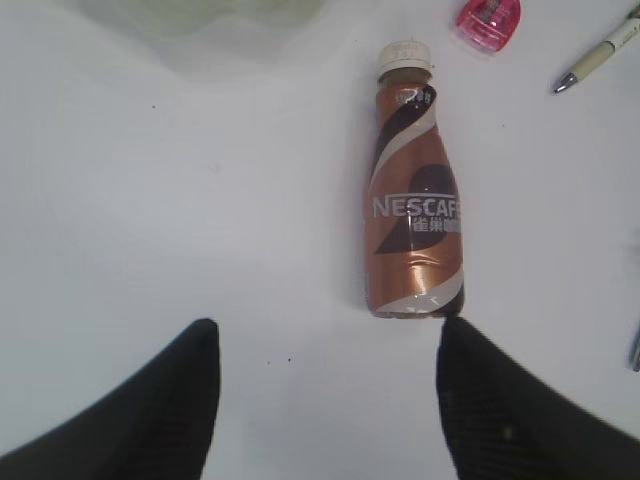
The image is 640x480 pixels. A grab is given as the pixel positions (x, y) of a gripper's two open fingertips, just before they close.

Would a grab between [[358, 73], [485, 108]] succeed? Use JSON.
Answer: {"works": false, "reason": "off_balance"}

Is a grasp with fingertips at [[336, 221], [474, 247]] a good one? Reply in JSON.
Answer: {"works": true}

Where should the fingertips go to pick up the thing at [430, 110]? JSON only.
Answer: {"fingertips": [[347, 178], [459, 181]]}

